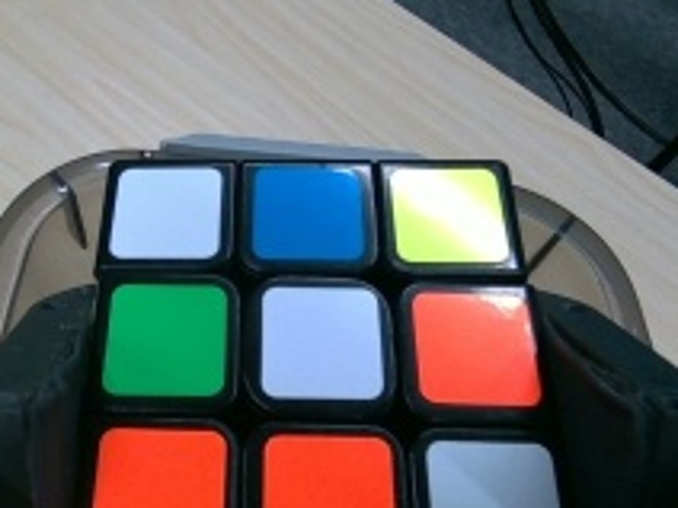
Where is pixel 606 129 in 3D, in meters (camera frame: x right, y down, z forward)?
(0.483, -0.227, 1.368)

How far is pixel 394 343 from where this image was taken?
9.1 cm

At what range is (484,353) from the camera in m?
0.091

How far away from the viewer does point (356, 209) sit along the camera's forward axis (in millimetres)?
100

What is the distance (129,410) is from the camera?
0.267ft

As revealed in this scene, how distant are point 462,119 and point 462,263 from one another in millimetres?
311

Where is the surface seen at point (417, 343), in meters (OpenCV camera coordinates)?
(0.010, 0.011, 0.090)

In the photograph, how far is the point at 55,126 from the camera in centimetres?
33.7

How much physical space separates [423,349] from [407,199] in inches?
0.90

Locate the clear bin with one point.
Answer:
(30, 247)

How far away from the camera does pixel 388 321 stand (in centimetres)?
9.2

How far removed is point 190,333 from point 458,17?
148.7 cm

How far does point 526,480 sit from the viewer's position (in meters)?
0.083

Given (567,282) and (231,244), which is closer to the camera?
(231,244)

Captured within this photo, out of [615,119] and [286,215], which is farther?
[615,119]

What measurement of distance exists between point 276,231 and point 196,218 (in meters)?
0.011

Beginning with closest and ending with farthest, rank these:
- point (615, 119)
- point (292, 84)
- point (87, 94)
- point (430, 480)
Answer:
1. point (430, 480)
2. point (87, 94)
3. point (292, 84)
4. point (615, 119)

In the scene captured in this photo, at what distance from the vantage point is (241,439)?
8.3 centimetres
